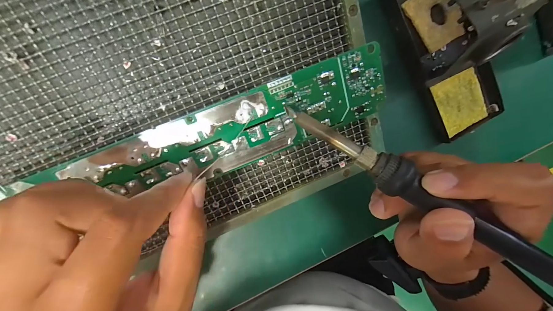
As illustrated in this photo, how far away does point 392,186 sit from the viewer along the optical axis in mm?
132

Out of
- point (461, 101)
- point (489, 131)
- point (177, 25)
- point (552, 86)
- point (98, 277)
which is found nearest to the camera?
point (98, 277)

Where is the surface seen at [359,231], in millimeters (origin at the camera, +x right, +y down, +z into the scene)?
(83, 75, 239)

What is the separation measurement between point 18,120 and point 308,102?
18.1 cm

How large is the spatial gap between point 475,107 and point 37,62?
0.360 meters

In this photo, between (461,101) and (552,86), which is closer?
(461,101)

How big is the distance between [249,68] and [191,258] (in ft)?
0.418

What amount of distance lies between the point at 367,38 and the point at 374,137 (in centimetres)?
11.5

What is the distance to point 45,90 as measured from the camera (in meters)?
0.145

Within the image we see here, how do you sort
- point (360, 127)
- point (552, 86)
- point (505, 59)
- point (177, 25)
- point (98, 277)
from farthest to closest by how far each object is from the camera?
point (552, 86)
point (505, 59)
point (360, 127)
point (177, 25)
point (98, 277)

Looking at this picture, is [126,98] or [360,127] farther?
[360,127]

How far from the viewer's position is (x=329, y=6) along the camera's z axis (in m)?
0.168

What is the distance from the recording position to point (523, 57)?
0.912 ft

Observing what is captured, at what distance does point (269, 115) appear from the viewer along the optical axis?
15.9 centimetres

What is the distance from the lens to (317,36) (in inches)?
6.81

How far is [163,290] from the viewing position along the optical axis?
121mm

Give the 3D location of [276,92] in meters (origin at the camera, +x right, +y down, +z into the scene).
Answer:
(0.000, -0.041, 0.154)

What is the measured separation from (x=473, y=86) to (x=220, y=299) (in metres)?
0.331

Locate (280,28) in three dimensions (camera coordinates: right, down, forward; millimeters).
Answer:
(3, -88, 166)

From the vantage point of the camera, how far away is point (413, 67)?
0.229m

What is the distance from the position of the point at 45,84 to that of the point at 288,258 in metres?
0.232

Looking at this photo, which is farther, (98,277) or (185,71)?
(185,71)

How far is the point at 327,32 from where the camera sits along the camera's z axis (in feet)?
0.570
